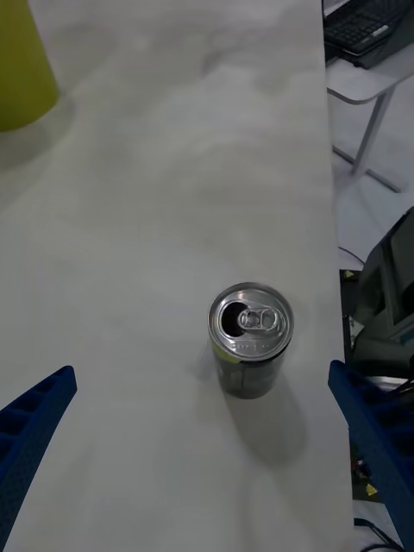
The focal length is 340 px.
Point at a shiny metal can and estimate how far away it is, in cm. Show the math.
Position in the image: (248, 335)
Endpoints: (210, 340), (291, 340)
Span in pixels = 291 - 210 = 81 px
Actual span ≈ 4.8 cm
Depth = focal length * actual span / span in pixels = 340 * 4.8 / 81 = 20.1 cm
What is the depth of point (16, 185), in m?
0.448
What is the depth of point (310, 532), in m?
0.231
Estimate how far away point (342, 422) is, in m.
0.265
